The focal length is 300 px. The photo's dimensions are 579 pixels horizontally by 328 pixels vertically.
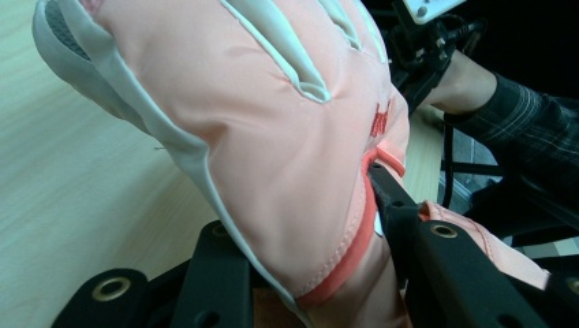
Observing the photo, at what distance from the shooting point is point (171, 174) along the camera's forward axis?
0.201m

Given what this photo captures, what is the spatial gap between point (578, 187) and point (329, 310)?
1.355 feet

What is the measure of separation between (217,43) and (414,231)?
0.067m

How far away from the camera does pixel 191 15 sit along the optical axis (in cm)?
7.0

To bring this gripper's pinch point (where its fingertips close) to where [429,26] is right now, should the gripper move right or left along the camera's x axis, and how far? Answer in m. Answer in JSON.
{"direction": "right", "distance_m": 0.104}

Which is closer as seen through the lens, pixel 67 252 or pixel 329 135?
pixel 329 135

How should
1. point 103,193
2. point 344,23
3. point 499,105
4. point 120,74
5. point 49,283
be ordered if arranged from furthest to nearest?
point 499,105 → point 103,193 → point 49,283 → point 344,23 → point 120,74

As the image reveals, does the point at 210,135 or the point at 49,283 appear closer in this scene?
the point at 210,135

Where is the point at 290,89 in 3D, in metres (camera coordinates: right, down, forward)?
(0.000, -0.019, 0.075)

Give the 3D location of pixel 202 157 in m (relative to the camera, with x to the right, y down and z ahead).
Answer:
(-0.020, -0.001, 0.069)

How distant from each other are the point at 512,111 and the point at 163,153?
33.8 cm

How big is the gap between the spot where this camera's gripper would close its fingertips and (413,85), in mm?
201

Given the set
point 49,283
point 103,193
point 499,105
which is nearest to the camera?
point 49,283

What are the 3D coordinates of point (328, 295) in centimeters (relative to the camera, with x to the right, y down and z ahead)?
(0.9, 3.2, 7.2)

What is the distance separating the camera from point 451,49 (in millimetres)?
257

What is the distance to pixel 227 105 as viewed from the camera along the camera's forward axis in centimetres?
6.8

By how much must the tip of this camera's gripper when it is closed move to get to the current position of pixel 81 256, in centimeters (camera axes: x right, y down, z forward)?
(-12.2, 4.2, 4.5)

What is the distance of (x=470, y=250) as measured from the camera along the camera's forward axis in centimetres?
6.4

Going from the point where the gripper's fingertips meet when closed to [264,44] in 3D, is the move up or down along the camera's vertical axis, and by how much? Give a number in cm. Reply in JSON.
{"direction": "up", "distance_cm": 3.8}

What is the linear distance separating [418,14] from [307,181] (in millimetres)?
222

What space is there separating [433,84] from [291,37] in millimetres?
239

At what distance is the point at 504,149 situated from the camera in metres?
0.340

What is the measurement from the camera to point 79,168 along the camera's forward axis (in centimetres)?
17.7

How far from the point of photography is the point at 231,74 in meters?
0.069

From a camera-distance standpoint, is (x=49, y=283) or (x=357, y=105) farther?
(x=49, y=283)

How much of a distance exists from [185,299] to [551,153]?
0.410 meters

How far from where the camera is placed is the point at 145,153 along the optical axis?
0.655 ft
